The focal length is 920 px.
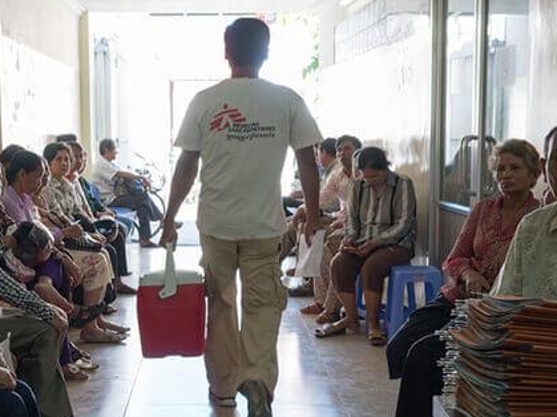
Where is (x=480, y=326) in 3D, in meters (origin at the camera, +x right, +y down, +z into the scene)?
(0.34, 0.20, 1.60)

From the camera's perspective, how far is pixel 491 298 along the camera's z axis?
1611 mm

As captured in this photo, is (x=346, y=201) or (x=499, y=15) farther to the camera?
(x=346, y=201)

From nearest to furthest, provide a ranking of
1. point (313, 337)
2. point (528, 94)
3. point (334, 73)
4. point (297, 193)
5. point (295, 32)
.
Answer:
point (528, 94), point (313, 337), point (297, 193), point (334, 73), point (295, 32)

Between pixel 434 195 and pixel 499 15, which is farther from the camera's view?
pixel 434 195

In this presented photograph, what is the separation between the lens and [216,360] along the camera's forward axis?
3.91m

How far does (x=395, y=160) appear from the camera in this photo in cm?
757

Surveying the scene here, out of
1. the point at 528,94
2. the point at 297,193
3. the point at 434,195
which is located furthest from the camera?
the point at 297,193

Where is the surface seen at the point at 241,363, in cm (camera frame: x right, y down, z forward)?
(-16, 65, 387)

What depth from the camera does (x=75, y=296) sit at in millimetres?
5425

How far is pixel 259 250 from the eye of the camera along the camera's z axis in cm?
378

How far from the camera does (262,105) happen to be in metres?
3.73

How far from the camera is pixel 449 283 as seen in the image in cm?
363

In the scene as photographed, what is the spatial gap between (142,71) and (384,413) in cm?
1441

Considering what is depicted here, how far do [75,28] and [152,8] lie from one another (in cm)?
95

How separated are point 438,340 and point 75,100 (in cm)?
858

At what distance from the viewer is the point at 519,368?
1.46 meters

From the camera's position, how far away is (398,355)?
329cm

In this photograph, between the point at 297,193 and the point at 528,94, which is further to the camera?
the point at 297,193

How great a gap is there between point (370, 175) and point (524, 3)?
1.34 meters

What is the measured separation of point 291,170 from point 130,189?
5050mm

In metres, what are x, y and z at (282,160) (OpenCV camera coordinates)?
(0.02, -0.20, 3.78)

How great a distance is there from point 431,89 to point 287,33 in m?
10.2
